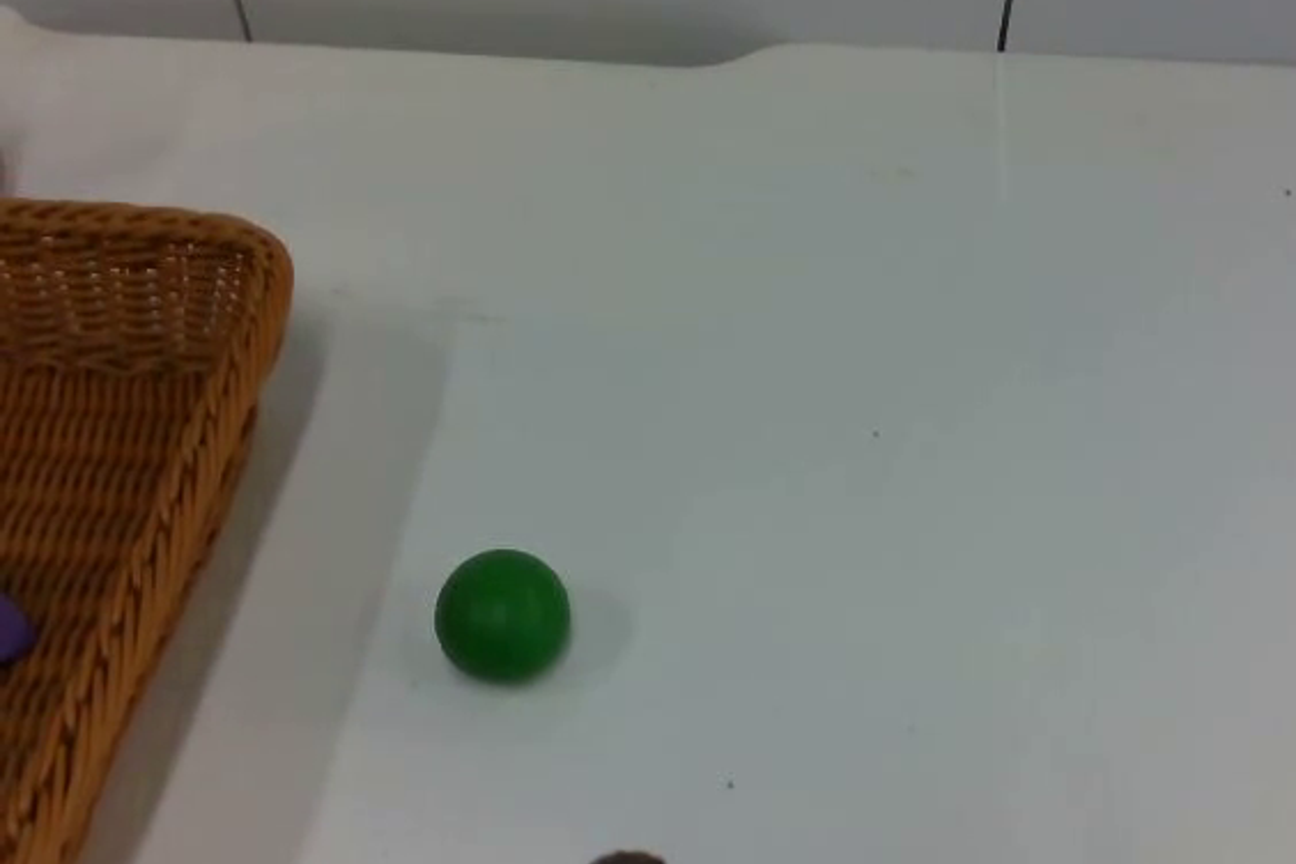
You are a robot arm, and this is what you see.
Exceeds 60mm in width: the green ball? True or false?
False.
